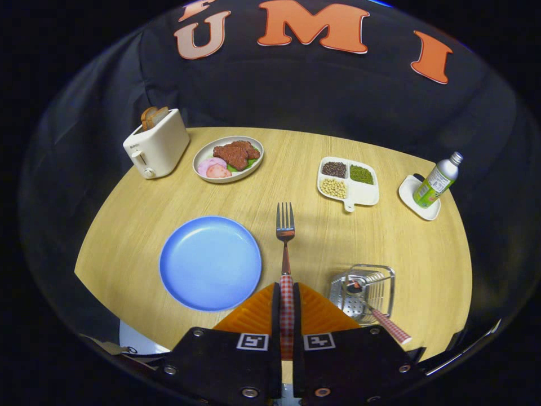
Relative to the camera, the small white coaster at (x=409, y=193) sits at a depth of 38.6 centimeters.
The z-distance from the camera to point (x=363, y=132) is 58.7 centimeters.
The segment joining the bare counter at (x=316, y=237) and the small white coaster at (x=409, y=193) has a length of 30.0 centimeters.
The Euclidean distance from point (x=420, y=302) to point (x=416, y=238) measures 17.2 centimeters.
